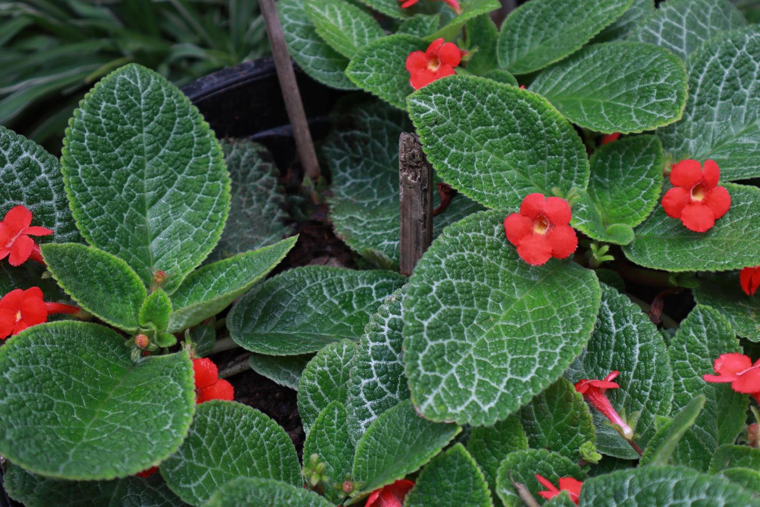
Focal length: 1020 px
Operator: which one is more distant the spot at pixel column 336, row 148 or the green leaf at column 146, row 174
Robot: spot at pixel column 336, row 148
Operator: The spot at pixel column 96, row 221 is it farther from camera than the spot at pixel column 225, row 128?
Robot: nope
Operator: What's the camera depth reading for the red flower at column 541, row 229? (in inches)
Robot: 16.1
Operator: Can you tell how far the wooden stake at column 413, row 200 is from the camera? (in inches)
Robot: 16.4
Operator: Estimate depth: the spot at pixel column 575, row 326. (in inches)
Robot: 15.1
